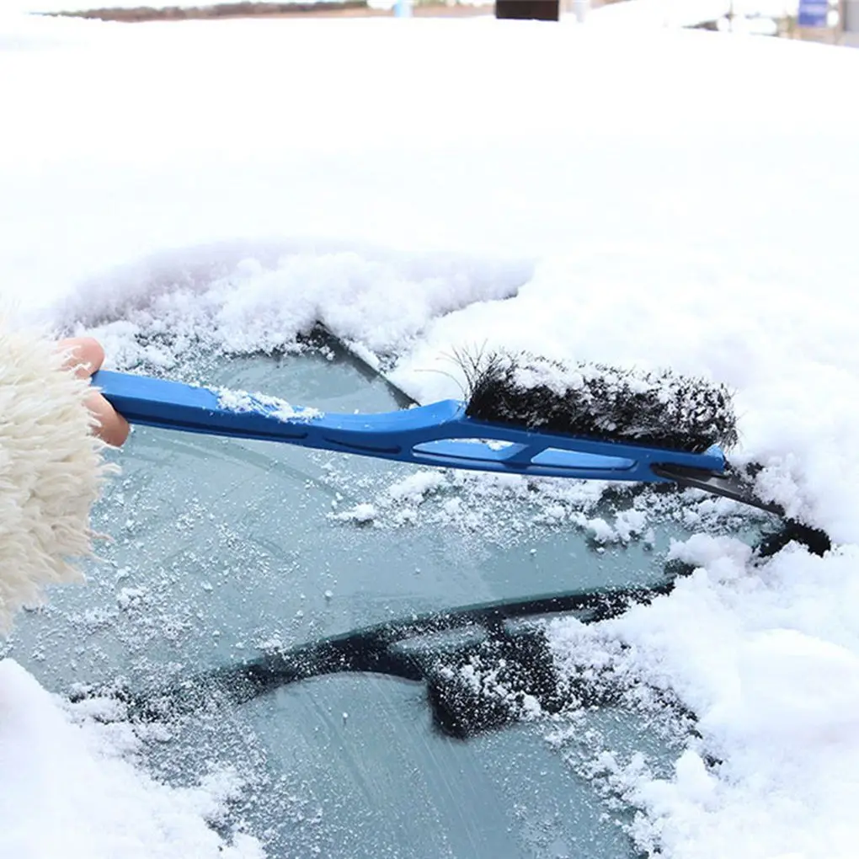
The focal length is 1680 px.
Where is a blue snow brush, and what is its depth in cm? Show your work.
Location: (489, 422)
Edge pixels: (93, 381), (732, 432)
Size in pixels = √((732 - 93)² + (432 - 381)²) = 641 px
True size ≈ 32.1 cm
Depth = focal length · true size / size in pixels = 1680 · 32.1 / 641 = 84.1 cm
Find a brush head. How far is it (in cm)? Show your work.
Location: (600, 401)
Edge pixels: (469, 383), (734, 422)
Size in pixels = √((734 - 469)² + (422 - 383)²) = 268 px
True size ≈ 13.4 cm
Depth = focal length · true size / size in pixels = 1680 · 13.4 / 268 = 84.0 cm
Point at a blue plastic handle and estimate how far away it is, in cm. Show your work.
Location: (393, 434)
Edge pixels: (93, 383), (720, 469)
Size in pixels = √((720 - 93)² + (469 - 383)²) = 633 px
True size ≈ 31.9 cm
Depth = focal length · true size / size in pixels = 1680 · 31.9 / 633 = 84.7 cm
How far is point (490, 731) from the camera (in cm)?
78.5
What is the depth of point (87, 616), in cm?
83.5
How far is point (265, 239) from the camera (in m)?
1.075
